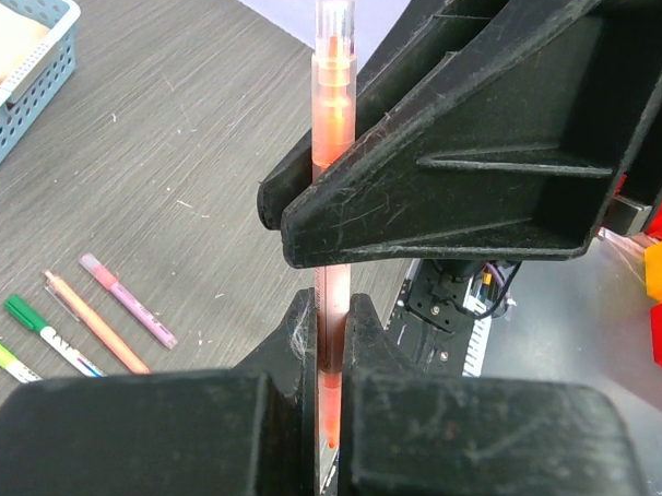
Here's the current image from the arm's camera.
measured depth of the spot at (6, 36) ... 0.412 m
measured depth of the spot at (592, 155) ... 0.103 m
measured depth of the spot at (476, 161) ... 0.098 m
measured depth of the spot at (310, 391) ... 0.069 m
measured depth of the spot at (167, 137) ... 0.507 m
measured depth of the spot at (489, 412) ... 0.033 m
